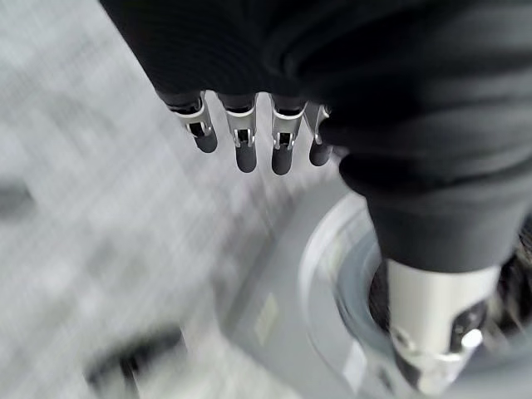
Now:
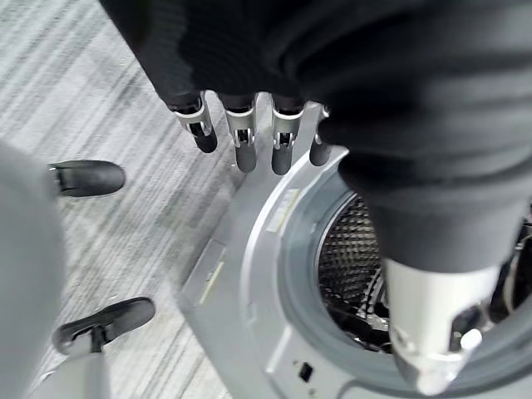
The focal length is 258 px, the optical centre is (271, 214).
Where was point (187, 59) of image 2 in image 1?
on the gripper
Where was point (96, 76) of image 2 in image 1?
[176, 160]
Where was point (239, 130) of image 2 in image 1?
on the gripper
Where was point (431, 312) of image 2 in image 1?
on the gripper
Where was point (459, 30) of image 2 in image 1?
on the gripper
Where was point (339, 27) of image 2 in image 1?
on the gripper
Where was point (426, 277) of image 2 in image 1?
on the gripper
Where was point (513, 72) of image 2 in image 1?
on the gripper
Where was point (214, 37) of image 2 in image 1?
on the gripper
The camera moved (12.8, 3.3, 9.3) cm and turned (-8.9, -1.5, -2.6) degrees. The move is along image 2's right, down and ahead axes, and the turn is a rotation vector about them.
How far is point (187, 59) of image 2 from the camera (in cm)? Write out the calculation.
Same point in image 1: it moves with the camera, so can't triangulate
Estimated depth ≈ 7.6 cm
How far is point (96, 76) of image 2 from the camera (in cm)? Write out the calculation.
Same point in image 1: (176, 160)
Lens distortion: small
Without the rotation = (176, 160) rotated by (8.9, 1.5, 2.6) degrees = (183, 113)
Disparity in x = 183 - 96 = 87 px
Pixels from centre = 183 - 271 = -88 px
Depth = (focal length · move right - pixels from centre · move ahead) / disparity = (258 · 12.8 - (-88) · 9.3) / 87 = (3302.4 - (-818.4)) / 87 = 4120.8 / 87 = 47.4 cm
